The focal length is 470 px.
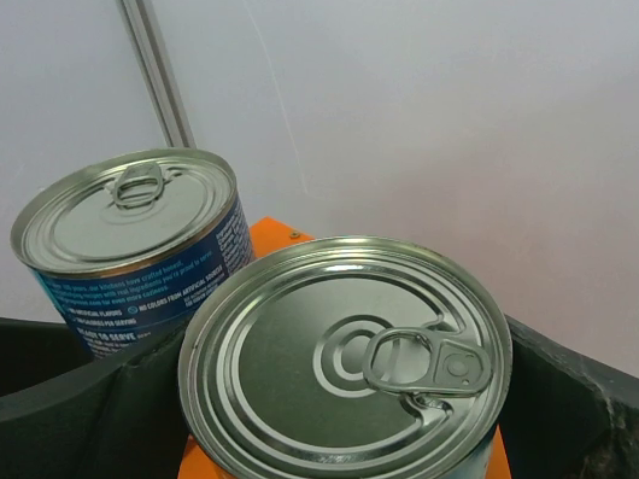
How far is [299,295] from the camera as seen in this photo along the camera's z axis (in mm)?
132

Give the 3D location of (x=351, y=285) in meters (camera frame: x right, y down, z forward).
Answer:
(0.009, 0.013, 0.134)

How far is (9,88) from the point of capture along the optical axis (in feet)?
1.781

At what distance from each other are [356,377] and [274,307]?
0.033 m

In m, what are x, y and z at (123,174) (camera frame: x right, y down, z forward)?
(-0.085, -0.028, 0.212)

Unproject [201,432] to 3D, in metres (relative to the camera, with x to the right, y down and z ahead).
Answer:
(-0.025, 0.041, 0.100)

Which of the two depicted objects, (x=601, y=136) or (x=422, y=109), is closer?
(x=601, y=136)

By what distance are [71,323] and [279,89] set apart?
0.401 meters

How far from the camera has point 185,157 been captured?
0.221m

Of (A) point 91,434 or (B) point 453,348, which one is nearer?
(A) point 91,434

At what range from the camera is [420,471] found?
87mm

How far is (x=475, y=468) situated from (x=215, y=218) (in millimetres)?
120

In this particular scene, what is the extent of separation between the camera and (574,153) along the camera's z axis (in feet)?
1.151

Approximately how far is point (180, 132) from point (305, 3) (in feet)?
1.056

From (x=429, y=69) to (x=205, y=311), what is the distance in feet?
1.099

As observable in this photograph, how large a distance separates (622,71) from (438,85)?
0.139 m

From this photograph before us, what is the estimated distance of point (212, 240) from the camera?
17.4cm

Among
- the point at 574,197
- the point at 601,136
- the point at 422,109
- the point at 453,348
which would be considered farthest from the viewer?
the point at 422,109

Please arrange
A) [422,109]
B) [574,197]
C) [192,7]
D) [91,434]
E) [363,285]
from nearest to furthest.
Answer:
[91,434], [363,285], [574,197], [422,109], [192,7]

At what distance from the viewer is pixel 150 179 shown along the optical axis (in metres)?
0.208

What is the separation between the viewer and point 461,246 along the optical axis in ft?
1.561

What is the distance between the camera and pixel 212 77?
59.5 cm

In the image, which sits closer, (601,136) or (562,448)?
(562,448)
